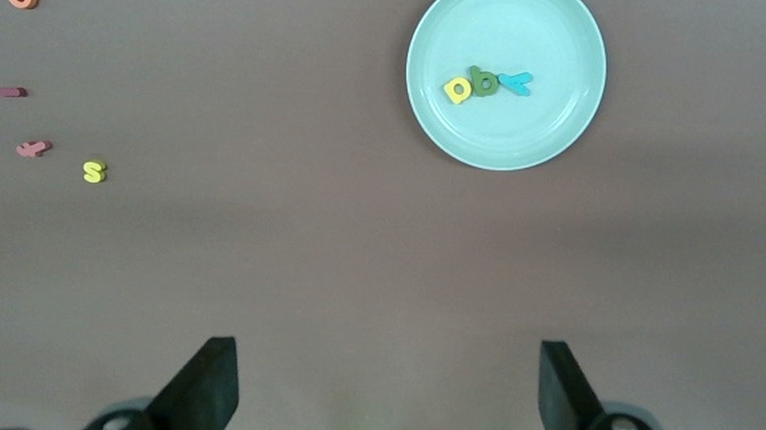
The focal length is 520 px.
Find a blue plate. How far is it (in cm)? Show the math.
Position in the image: (508, 21)
Edge pixels: (406, 69), (605, 69)
Span in the image = 605 - 406 = 199 px
Physical span: about 19.8 cm
Distance = focal length * physical span / span in the image = 520 * 19.8 / 199 = 51.7 cm
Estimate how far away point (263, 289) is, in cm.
61.8
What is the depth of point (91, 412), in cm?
67.4
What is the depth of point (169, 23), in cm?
53.6
